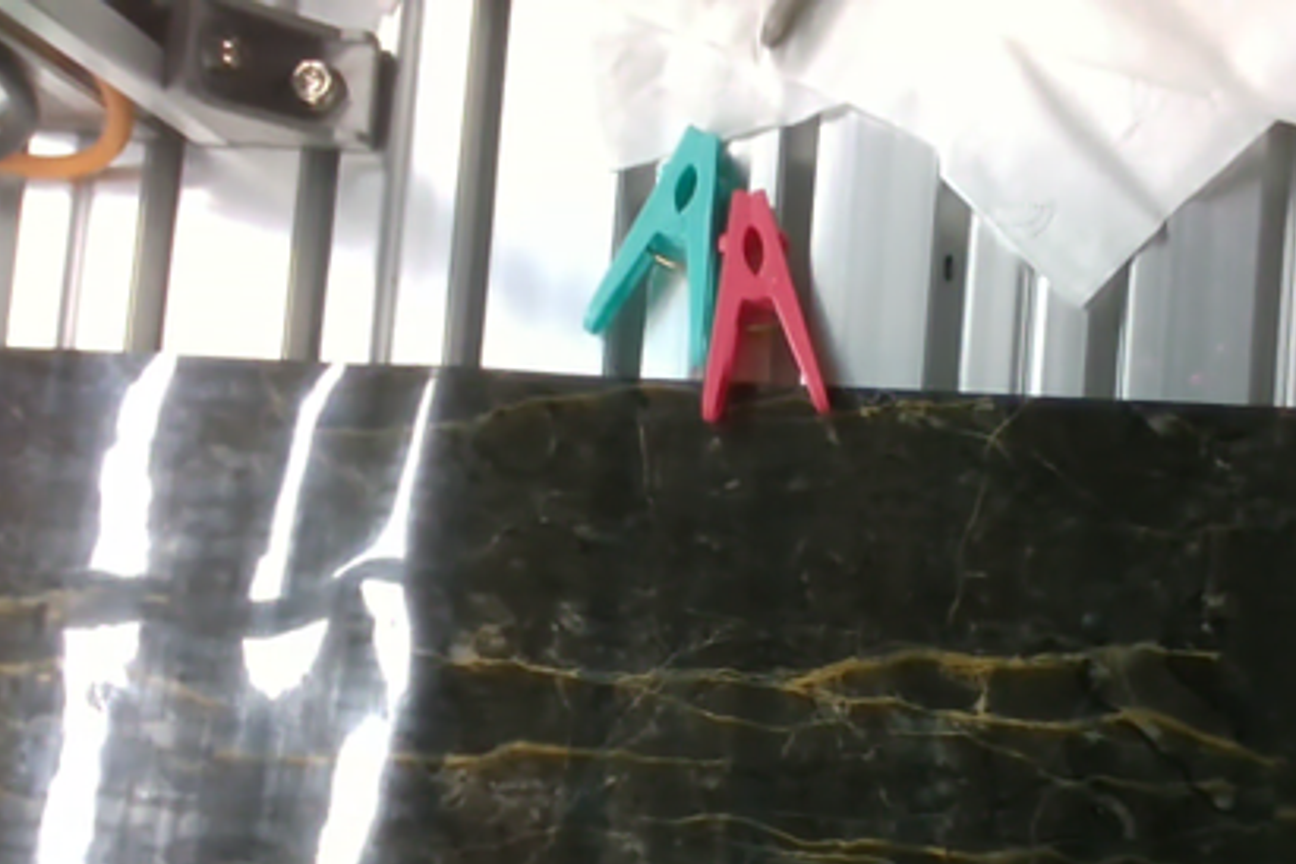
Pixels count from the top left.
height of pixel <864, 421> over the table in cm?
Its height is 0.0 cm.
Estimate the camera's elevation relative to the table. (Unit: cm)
The camera is at 34.6 cm.
